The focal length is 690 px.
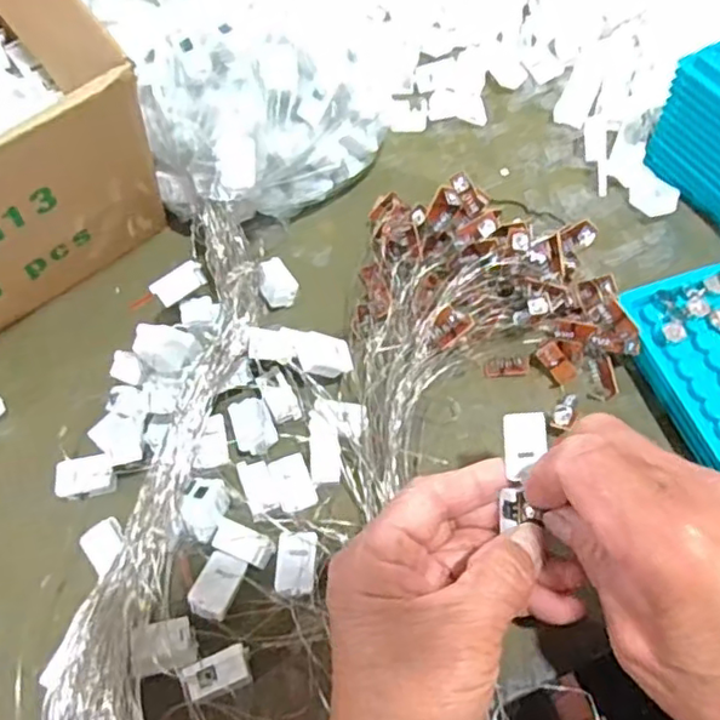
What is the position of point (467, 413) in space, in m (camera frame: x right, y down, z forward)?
(0.055, 0.028, 0.354)

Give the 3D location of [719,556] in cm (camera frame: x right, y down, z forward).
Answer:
(10.4, 5.7, 20.0)

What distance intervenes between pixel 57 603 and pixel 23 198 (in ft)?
0.608

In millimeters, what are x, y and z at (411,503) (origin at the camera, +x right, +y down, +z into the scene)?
(20, 56, 270)

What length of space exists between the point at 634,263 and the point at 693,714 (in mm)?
253

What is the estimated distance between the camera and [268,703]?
0.287 m

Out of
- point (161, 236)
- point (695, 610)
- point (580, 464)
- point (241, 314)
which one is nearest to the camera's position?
point (695, 610)

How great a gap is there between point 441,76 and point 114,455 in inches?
13.21

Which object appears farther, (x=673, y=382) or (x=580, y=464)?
(x=673, y=382)

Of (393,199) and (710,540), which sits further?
(393,199)

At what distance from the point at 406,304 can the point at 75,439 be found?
18.8 centimetres

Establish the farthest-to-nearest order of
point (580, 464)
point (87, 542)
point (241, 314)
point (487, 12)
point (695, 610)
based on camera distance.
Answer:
1. point (487, 12)
2. point (241, 314)
3. point (87, 542)
4. point (580, 464)
5. point (695, 610)

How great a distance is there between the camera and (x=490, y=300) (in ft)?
1.203

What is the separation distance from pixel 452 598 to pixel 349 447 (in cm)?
10.5

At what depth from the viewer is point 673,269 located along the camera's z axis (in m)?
0.393

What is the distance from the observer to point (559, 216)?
1.369ft

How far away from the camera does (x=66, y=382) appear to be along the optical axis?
1.259 ft

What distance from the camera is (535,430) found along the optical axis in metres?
0.282

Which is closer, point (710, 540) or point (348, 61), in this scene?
point (710, 540)

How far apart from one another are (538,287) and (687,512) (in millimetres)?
163

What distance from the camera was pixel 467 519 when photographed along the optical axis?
29.2 centimetres

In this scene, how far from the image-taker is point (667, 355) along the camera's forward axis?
0.338 metres

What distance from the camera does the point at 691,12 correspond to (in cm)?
48.5
